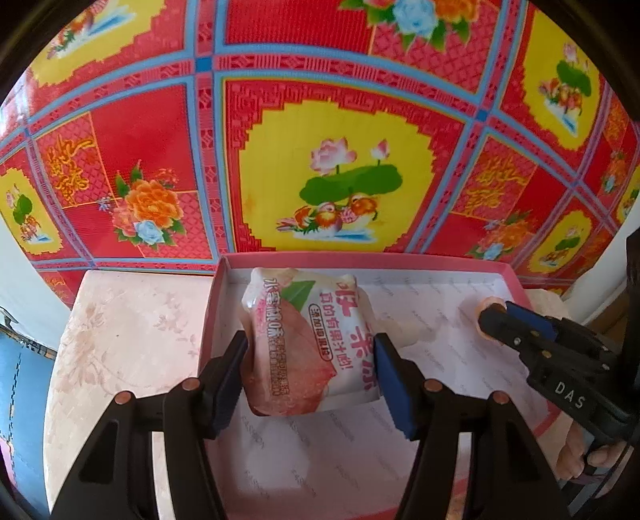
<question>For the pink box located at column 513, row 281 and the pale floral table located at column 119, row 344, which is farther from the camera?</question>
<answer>It would be the pink box.</answer>
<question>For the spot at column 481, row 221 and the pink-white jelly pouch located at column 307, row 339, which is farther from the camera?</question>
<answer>It would be the spot at column 481, row 221.</answer>
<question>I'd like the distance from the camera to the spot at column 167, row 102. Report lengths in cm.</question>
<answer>I'd estimate 8.3 cm.</answer>
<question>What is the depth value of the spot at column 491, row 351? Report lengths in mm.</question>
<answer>169 mm from the camera.</answer>
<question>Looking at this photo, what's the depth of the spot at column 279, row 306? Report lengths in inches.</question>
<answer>The depth is 4.1 in.</answer>
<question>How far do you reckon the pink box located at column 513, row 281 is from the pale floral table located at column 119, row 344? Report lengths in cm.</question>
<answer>Around 36.2 cm.</answer>
